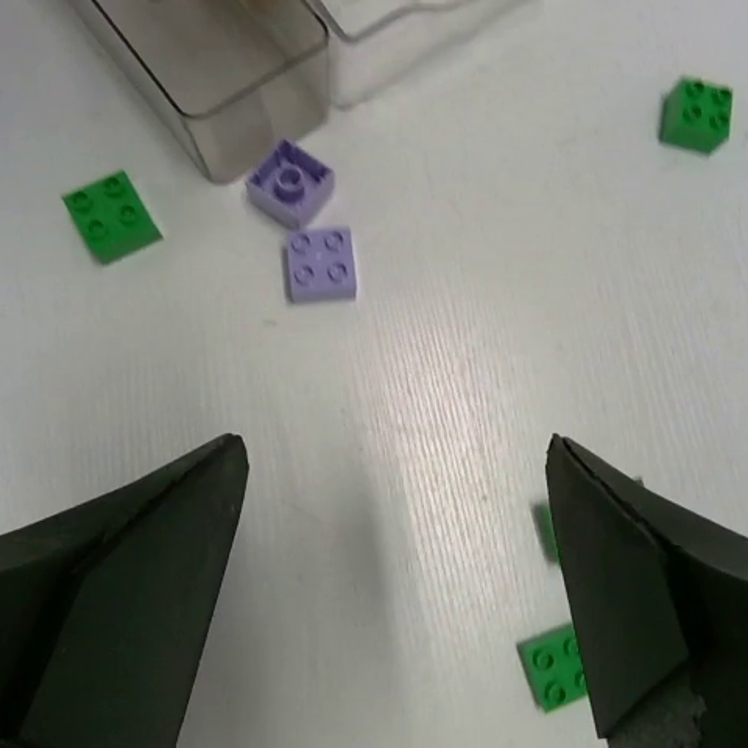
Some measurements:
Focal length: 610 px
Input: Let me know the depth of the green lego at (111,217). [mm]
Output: Its depth is about 287 millimeters.
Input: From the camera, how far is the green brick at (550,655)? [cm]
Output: That's 28.4 centimeters.
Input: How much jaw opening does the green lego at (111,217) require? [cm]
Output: It's about 3.0 centimeters across.
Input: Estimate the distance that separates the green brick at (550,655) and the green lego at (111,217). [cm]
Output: They're about 29.2 centimeters apart.
